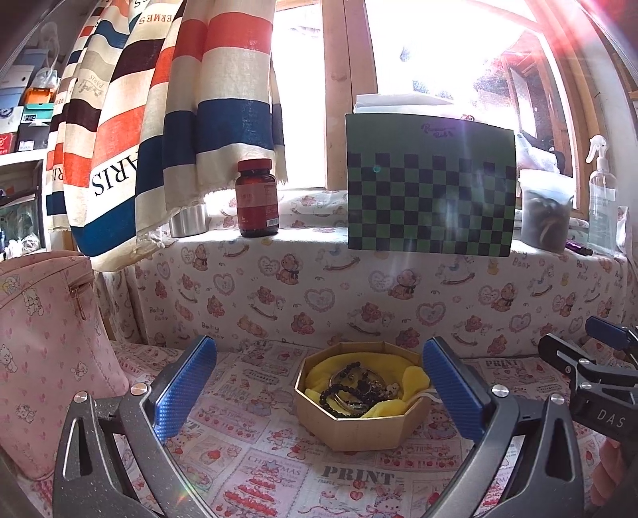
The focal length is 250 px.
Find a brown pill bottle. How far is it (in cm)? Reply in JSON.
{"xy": [257, 199], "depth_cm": 29.6}
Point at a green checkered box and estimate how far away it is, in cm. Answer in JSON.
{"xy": [430, 187], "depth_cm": 19.9}
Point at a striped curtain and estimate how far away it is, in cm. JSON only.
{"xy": [160, 112], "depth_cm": 20.4}
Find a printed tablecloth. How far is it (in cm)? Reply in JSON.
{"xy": [255, 458], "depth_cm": 14.7}
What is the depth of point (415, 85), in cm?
59.2
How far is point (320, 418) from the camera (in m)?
0.162
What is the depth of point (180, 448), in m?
0.142
